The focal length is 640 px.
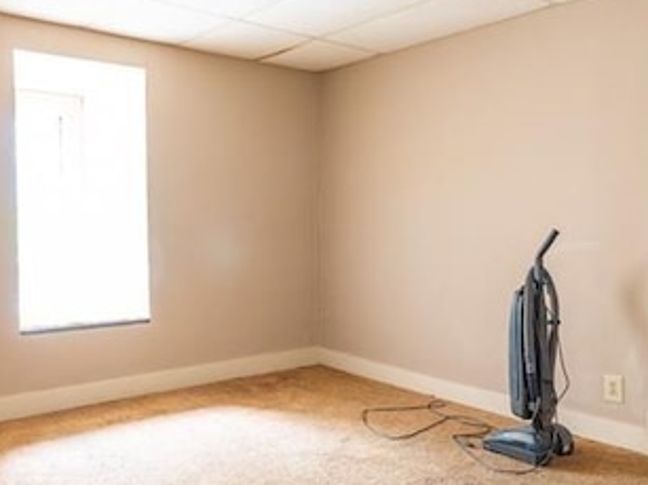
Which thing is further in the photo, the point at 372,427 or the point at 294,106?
the point at 294,106

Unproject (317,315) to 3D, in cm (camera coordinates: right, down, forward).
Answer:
(-7, 57, 496)

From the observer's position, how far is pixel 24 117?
3.93 metres

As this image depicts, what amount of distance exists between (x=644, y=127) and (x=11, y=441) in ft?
11.3

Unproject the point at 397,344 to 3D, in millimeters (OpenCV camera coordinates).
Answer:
(478, 694, 4370)

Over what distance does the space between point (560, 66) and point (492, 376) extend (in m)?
1.74

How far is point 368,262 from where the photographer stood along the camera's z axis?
4581mm

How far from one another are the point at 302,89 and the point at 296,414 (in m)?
2.44

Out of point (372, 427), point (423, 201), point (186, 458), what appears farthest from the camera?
point (423, 201)

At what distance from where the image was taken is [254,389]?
4192 mm

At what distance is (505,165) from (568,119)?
1.36ft

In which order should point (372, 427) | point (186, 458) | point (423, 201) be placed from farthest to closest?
point (423, 201), point (372, 427), point (186, 458)

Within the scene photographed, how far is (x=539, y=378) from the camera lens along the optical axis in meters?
3.05

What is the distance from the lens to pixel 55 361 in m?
3.61

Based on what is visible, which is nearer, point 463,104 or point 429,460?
point 429,460

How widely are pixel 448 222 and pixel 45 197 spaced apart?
100 inches

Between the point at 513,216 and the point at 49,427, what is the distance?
282cm

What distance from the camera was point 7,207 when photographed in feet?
11.2

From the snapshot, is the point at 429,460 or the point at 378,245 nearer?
the point at 429,460

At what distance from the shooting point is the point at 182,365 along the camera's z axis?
418 cm

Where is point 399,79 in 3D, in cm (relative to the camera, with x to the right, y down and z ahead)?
(48, -106, 433)

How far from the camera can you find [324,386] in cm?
429

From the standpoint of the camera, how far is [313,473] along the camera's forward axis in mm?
2809
